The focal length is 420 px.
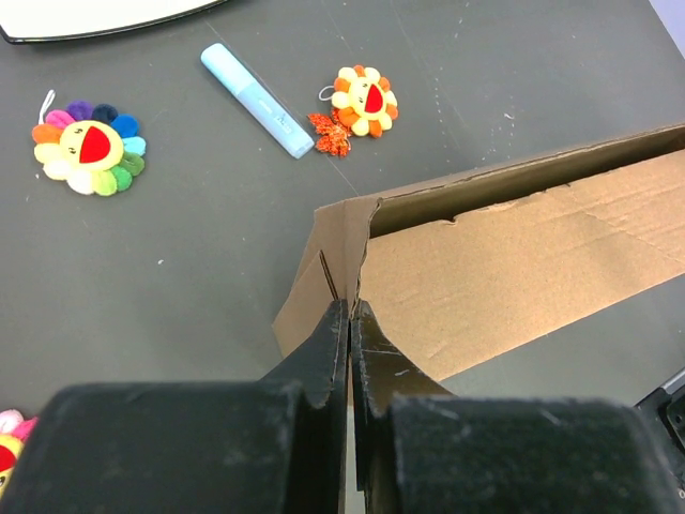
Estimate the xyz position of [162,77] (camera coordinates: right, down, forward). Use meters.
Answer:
(-0.155, -0.150, 0.346)

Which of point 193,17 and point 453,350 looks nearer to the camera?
point 453,350

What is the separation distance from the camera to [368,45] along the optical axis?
415 mm

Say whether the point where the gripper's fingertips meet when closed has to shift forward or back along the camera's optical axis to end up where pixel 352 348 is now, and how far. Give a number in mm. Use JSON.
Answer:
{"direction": "back", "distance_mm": 48}

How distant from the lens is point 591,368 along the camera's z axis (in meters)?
0.39

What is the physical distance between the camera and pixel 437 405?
0.03 meters

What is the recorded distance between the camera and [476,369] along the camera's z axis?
361mm

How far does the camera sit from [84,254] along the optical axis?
0.973 feet

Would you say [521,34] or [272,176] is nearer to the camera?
[272,176]

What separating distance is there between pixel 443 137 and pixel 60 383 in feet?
1.23

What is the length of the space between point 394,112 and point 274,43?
0.421 feet

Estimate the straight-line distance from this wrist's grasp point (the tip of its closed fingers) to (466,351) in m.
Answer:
0.05

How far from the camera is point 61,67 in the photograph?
32.5 cm

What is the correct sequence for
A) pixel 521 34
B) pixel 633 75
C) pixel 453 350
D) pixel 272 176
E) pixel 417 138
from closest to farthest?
pixel 453 350 → pixel 272 176 → pixel 417 138 → pixel 521 34 → pixel 633 75

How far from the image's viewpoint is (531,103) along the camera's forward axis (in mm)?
457

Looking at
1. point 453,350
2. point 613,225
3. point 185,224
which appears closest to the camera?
point 453,350

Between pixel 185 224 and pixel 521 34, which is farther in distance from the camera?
pixel 521 34

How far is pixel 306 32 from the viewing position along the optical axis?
0.40 m

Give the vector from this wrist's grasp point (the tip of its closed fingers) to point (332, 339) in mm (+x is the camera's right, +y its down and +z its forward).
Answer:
(-5, 1, -44)

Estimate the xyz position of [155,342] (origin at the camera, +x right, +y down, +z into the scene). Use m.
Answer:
(-0.137, 0.060, 0.295)

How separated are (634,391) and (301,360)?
435 millimetres

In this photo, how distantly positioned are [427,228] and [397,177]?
0.22m

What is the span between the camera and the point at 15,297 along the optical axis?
0.914 feet

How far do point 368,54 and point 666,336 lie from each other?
0.42 m

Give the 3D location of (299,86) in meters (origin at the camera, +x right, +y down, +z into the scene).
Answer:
(-0.045, -0.157, 0.381)

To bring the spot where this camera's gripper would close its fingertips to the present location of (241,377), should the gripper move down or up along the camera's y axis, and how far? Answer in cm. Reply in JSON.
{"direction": "down", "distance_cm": 6.8}

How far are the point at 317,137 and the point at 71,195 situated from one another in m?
0.20
